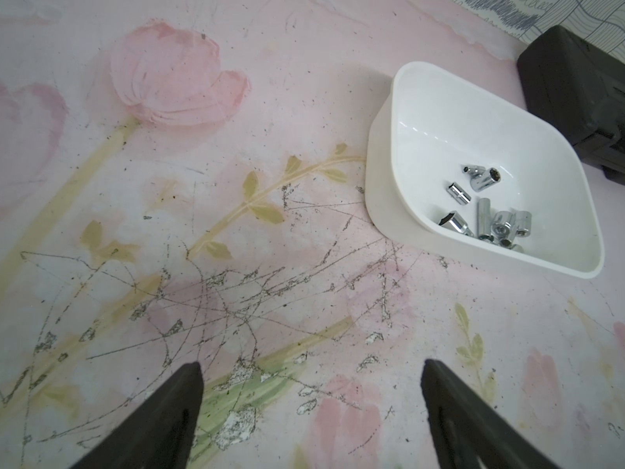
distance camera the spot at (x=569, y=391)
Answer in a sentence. The spot at (x=569, y=391) lies at roughly 28.2 cm from the camera.
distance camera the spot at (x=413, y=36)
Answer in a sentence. The spot at (x=413, y=36) lies at roughly 37.7 cm from the camera.
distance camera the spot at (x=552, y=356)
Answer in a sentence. The spot at (x=552, y=356) lies at roughly 28.9 cm from the camera.
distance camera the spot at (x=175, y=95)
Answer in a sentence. The spot at (x=175, y=95) lies at roughly 22.9 cm from the camera.
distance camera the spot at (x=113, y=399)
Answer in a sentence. The spot at (x=113, y=399) lies at roughly 16.1 cm from the camera.
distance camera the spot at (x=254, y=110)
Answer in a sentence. The spot at (x=254, y=110) lies at roughly 25.2 cm from the camera.
